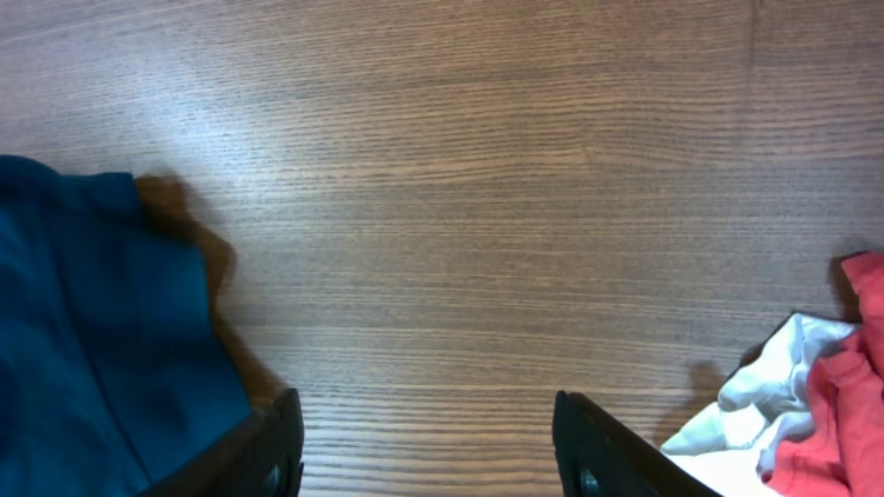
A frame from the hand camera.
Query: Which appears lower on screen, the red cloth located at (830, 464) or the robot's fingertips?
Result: The red cloth located at (830, 464) is lower in the image.
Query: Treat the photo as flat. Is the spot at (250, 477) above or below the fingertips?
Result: In the photo, the spot at (250, 477) is below the fingertips.
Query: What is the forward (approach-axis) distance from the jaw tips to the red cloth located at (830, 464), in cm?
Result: Approx. 8.8cm.
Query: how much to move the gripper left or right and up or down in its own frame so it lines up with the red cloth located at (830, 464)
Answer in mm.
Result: Shift 198mm right and 122mm down.
